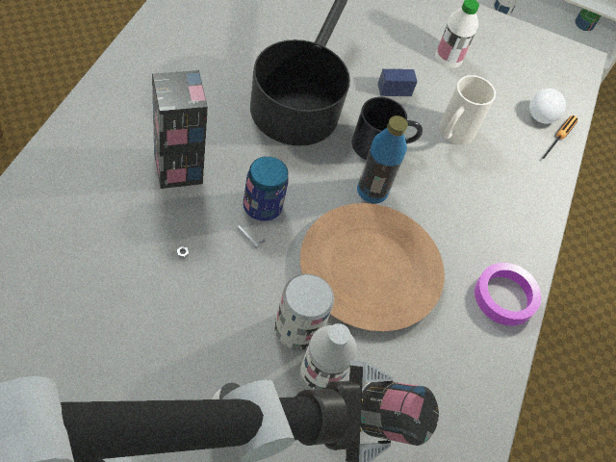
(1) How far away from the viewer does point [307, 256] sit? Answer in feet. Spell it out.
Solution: four feet
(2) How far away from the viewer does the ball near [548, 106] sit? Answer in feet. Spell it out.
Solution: five feet
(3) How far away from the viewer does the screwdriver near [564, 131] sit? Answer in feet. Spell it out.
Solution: five feet
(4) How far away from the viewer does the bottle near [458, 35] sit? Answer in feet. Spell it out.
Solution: five feet
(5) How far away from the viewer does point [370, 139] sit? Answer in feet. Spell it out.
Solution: four feet
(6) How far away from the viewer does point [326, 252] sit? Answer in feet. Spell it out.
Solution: four feet
